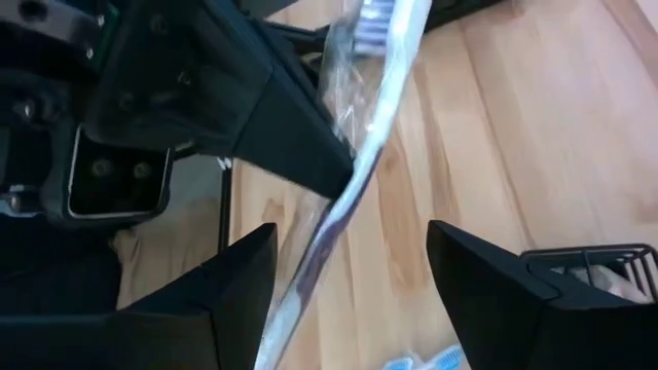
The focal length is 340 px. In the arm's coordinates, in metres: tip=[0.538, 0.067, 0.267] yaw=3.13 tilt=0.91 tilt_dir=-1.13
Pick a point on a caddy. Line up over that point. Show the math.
Caddy: pixel (602, 269)
Going straight down, the gripper lands at: (475, 301)
Error right in the picture ≈ 0.103 m
Error up in the picture ≈ 0.018 m
Picture right, in the arm's axes = (cos(yaw), sin(yaw)) = (cos(3.13), sin(3.13)) = (-1.000, 0.012)
Picture up, in the arm's axes = (-sin(yaw), cos(yaw)) = (-0.012, -1.000)
Move = error right * picture right + error up * picture up = 0.103 * (-1.000, 0.012) + 0.018 * (-0.012, -1.000) = (-0.103, -0.017) m
Target = tip + move = (0.538, 0.067) + (-0.103, -0.017) = (0.435, 0.050) m
Length of the move = sqrt((-0.103)^2 + (-0.017)^2) = 0.104 m
Lined up before the move (within 0.02 m)? 0.104 >= 0.02, so no
